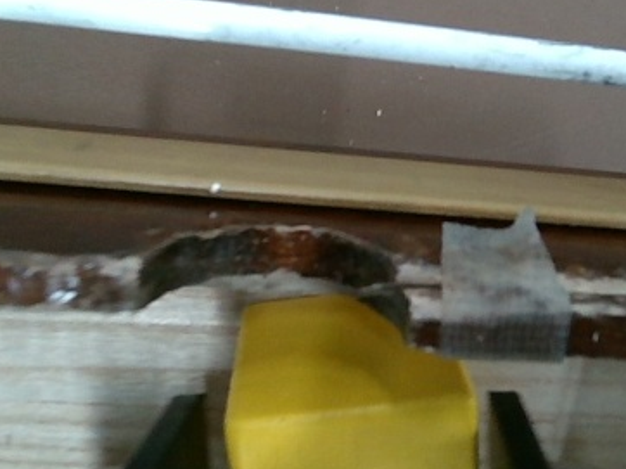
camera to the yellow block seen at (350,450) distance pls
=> around 13.8cm
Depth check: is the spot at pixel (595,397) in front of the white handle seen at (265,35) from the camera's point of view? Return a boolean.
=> false
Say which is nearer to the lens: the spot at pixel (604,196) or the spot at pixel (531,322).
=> the spot at pixel (531,322)
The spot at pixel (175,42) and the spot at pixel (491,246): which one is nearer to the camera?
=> the spot at pixel (491,246)
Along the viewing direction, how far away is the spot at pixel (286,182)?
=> around 12.5cm
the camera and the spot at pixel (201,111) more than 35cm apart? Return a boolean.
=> false
